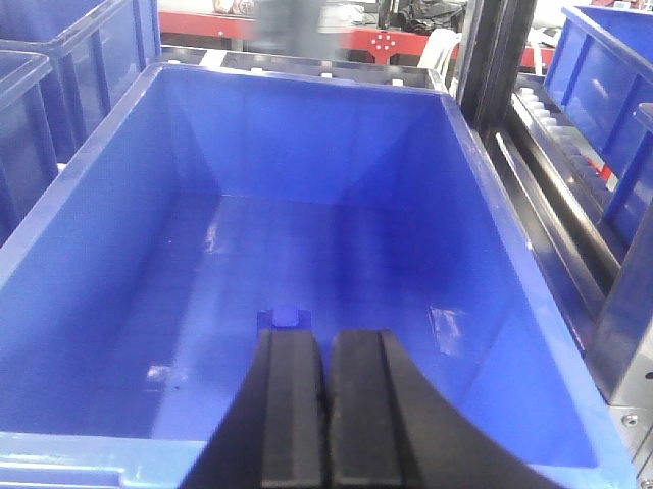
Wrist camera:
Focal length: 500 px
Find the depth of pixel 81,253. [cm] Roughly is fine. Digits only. 39
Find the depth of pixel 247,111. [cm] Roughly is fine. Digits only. 61
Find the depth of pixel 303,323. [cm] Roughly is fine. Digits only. 41
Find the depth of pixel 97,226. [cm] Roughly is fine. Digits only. 42
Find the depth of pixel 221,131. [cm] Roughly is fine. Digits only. 62
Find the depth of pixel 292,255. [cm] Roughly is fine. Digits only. 59
